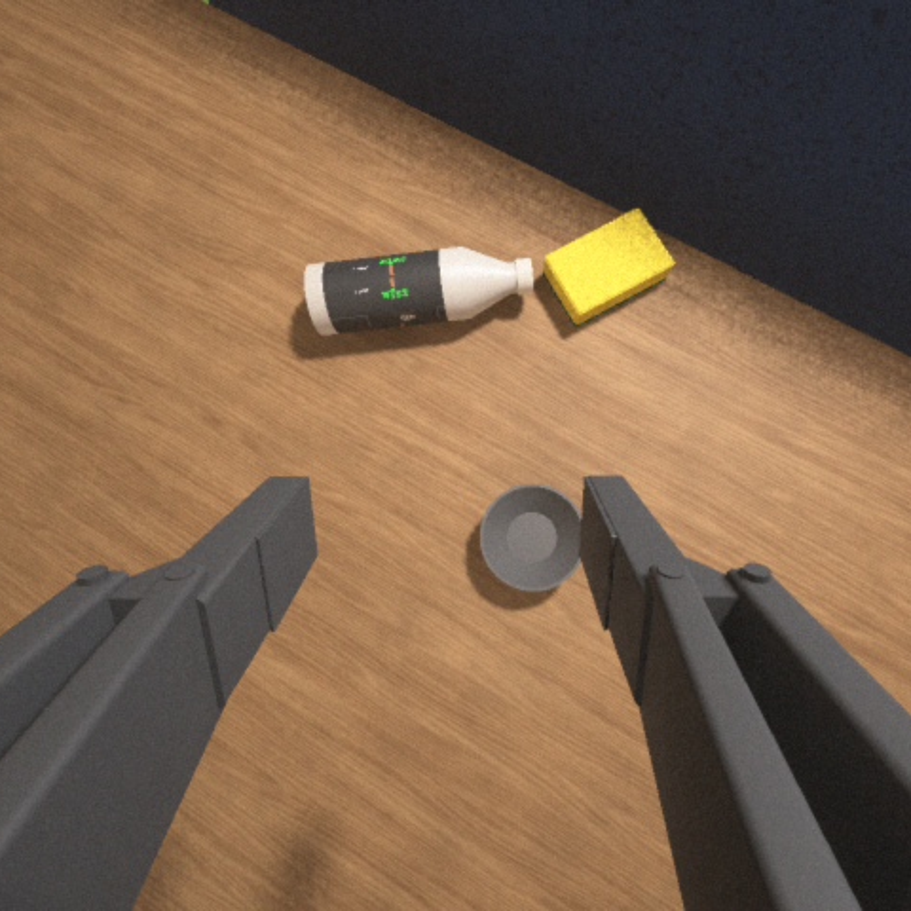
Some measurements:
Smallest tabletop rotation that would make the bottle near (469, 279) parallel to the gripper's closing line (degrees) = 6
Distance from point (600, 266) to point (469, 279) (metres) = 0.118
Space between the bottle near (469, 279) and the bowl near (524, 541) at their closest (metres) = 0.155
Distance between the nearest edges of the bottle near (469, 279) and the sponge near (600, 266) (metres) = 0.013
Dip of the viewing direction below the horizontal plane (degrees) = 79
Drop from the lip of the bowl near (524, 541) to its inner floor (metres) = 0.027
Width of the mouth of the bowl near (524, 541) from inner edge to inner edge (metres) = 0.081
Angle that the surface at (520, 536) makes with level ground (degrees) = 0
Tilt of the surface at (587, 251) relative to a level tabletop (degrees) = 0
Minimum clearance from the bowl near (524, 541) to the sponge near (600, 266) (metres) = 0.153
